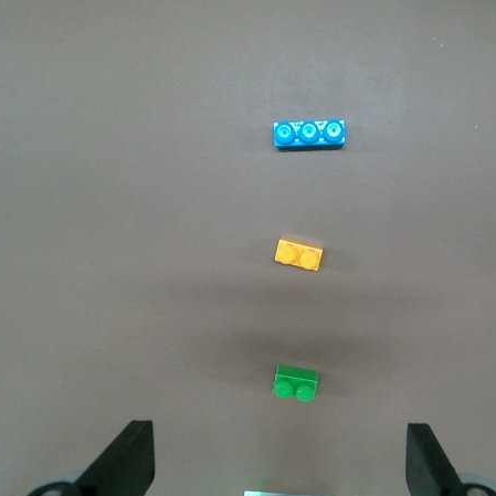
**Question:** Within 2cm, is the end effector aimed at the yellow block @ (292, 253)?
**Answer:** no

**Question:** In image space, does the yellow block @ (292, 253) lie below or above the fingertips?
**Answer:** above

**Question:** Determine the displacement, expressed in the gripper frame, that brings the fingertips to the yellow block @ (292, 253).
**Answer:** left by 1.4cm, up by 4.7cm, forward by 43.9cm

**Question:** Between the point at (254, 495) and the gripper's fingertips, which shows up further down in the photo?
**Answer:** the point at (254, 495)

